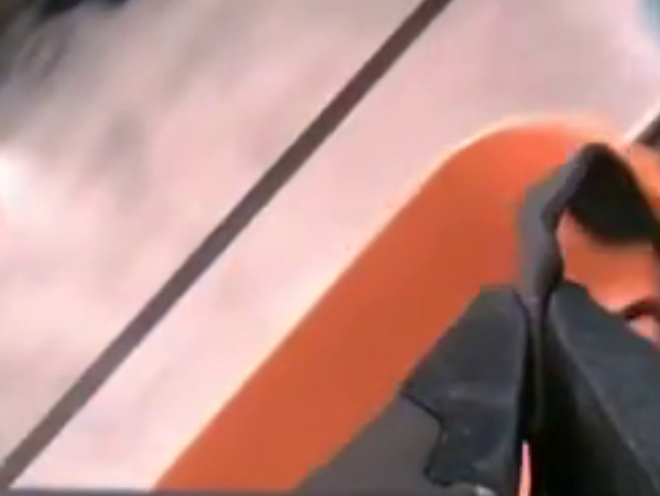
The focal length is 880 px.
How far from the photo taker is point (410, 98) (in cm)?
189.8

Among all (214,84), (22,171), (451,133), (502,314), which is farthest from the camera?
(22,171)

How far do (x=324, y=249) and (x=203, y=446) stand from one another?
4.940ft

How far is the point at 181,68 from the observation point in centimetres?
251.1

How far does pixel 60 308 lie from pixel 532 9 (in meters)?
1.391

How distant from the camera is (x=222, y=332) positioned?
1.928m

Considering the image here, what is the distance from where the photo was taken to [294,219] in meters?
1.949

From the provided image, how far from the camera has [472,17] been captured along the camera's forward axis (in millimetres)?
1891

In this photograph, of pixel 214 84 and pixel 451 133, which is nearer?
pixel 451 133

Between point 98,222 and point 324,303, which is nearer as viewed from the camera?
point 324,303

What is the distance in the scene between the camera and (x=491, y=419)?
7.0 centimetres

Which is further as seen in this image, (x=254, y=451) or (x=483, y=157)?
(x=254, y=451)

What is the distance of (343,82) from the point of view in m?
2.056

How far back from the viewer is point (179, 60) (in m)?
2.544

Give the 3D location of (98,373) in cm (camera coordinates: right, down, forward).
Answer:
(-52.5, 28.5, 212.6)

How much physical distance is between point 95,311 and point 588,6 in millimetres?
1372

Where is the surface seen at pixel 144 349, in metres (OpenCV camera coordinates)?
(-0.410, 0.224, 2.061)

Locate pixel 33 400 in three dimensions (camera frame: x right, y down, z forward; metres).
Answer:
(-0.696, 0.358, 2.219)

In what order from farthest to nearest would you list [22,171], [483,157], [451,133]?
[22,171] > [451,133] > [483,157]

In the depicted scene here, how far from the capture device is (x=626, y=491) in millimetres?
67

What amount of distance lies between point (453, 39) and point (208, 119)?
0.736m

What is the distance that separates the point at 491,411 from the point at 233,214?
203.5 cm

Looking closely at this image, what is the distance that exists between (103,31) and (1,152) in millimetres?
505
